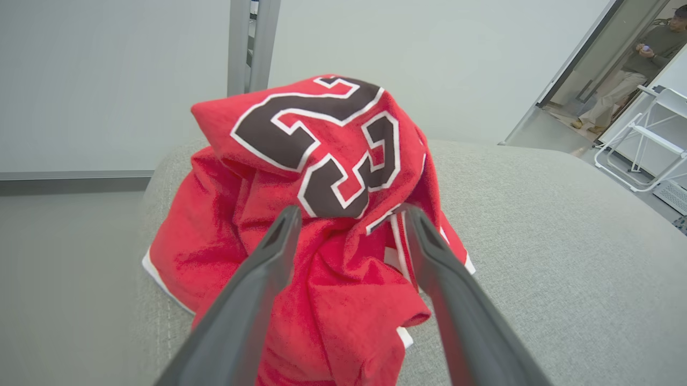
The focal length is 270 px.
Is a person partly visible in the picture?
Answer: Yes, a person is partly visible.
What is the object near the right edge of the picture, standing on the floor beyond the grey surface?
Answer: A white folding metal frame, resembling a step stool.
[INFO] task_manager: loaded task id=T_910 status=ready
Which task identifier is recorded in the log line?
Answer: T_910
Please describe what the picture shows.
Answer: The picture shows a crumpled red fabric item with black and white markings resting on a grey surface, with two dark gripper fingers in front of it and a person and a white metal frame in the background.
How far does the camera sit from the spot at (x=442, y=55)?
Answer: 0.634 metres
